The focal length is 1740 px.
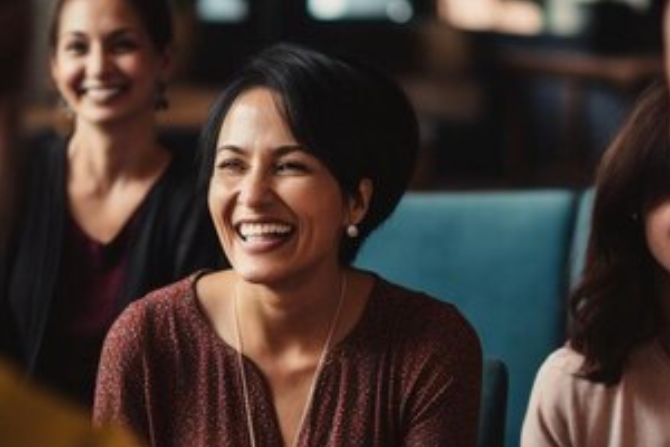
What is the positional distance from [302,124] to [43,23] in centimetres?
475

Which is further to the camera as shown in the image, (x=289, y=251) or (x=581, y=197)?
(x=581, y=197)

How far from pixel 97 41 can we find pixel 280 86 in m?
1.24

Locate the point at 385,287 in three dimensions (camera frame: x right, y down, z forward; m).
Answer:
(0.06, 0.08, 2.06)

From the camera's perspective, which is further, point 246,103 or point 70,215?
point 70,215

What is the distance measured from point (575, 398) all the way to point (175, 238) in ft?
3.74

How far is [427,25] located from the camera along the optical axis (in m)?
8.80

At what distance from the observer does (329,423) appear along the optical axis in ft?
6.41

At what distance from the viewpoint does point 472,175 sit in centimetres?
889

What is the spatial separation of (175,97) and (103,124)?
3399mm

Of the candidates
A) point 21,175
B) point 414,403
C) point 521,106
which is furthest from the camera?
point 521,106

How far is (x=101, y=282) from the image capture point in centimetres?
307

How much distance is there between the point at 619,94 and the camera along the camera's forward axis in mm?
8114

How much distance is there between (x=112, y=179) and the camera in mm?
3200

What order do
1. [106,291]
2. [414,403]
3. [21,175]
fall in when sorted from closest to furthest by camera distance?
[21,175] → [414,403] → [106,291]

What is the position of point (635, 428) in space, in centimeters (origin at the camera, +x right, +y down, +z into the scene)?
(35, 24, 205)

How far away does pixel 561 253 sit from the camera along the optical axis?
299 centimetres

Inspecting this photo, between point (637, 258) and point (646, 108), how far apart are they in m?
0.18

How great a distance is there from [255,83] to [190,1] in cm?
576

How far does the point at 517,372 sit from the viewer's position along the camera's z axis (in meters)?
2.91

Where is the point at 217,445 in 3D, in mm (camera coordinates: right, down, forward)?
(-132, 251, 1958)

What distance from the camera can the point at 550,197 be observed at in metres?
3.06

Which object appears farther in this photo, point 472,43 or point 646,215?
point 472,43
